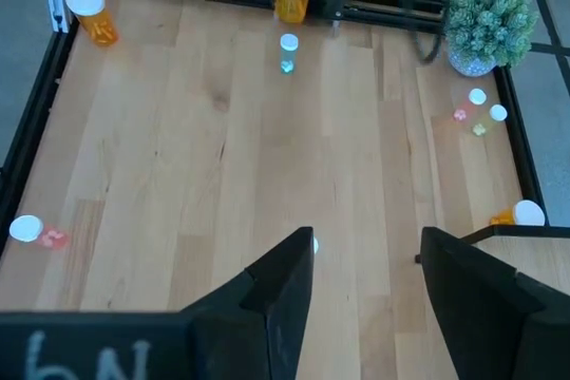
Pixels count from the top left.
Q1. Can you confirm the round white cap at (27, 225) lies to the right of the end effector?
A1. Nope

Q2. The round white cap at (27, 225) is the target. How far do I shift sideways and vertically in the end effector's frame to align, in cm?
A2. 33.0 cm to the left, 10.4 cm down

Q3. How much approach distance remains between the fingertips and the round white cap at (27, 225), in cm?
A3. 22.3 cm

